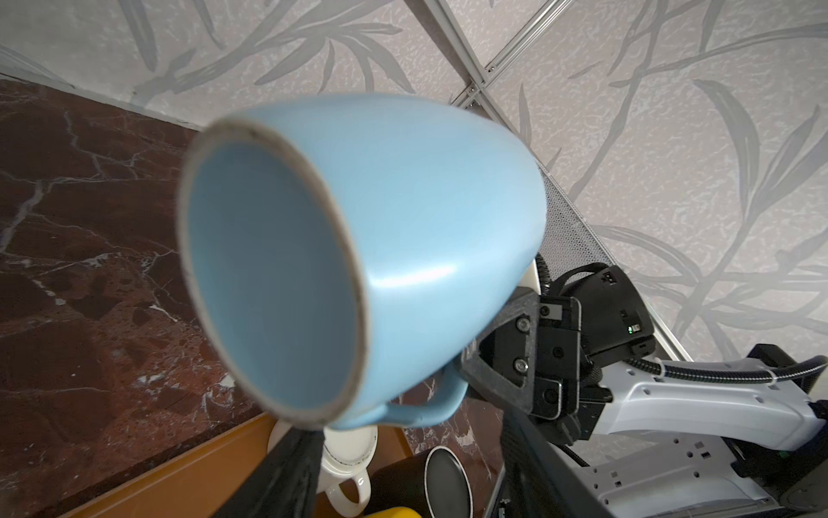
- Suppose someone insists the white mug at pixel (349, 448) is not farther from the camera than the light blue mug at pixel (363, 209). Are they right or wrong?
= wrong
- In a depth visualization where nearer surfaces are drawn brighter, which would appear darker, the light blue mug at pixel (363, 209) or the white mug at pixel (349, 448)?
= the white mug
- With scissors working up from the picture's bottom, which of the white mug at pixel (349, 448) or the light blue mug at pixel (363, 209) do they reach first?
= the white mug
